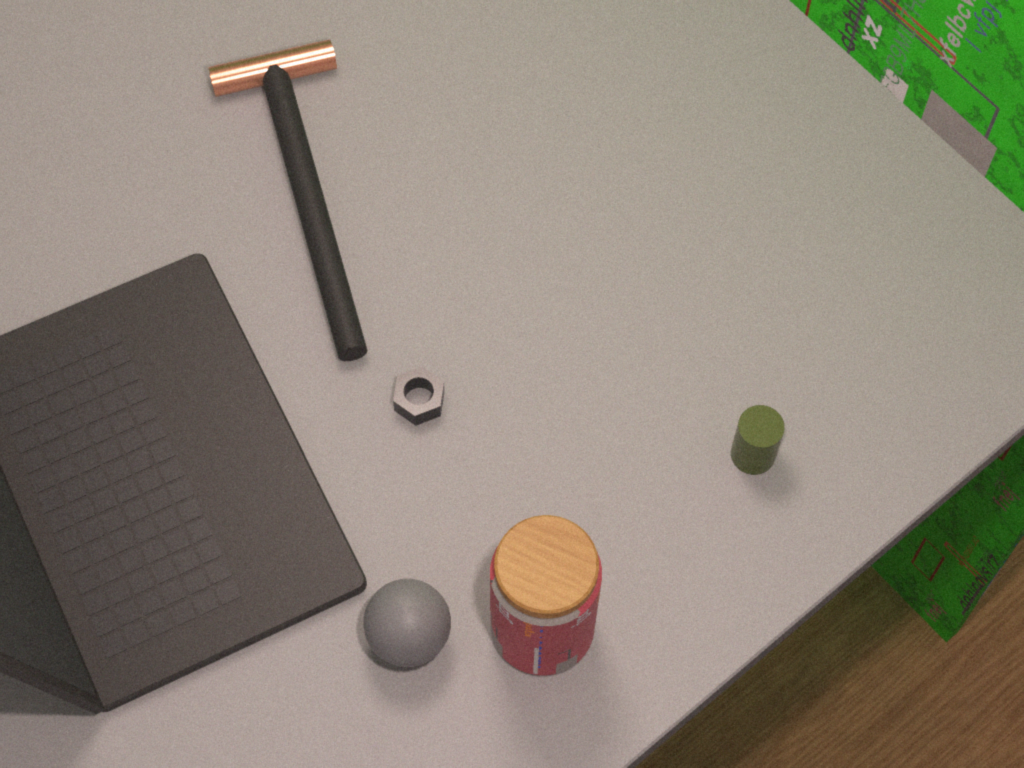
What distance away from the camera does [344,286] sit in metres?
1.616

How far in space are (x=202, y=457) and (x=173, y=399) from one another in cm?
5.8

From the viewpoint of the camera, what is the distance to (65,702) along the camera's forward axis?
1.485m

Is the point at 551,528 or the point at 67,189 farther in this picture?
the point at 67,189

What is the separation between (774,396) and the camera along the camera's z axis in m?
1.601

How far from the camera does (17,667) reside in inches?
52.43

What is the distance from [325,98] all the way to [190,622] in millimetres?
497

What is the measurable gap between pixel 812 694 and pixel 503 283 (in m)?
0.925

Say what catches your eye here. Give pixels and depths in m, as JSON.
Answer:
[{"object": "jar", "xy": [544, 594], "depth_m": 1.373}, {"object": "hammer", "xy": [302, 173], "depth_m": 1.660}]

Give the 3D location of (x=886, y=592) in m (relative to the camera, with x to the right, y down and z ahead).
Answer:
(0.464, 0.258, 2.413)

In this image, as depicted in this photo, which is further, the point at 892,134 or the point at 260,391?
the point at 892,134

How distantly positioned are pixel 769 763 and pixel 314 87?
1045mm

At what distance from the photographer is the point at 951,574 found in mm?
2252

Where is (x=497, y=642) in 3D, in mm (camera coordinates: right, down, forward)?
(-11, 197, 1483)

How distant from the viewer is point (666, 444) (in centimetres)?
158.2

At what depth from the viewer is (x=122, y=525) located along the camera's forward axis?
1.534 metres

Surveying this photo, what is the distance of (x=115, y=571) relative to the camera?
1.518m

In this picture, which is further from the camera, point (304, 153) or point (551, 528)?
point (304, 153)
